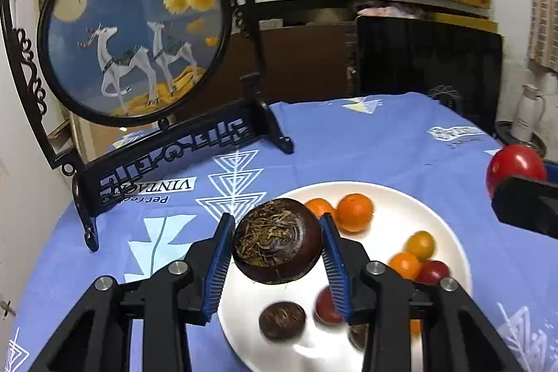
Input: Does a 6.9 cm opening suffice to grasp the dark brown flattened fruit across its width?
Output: yep
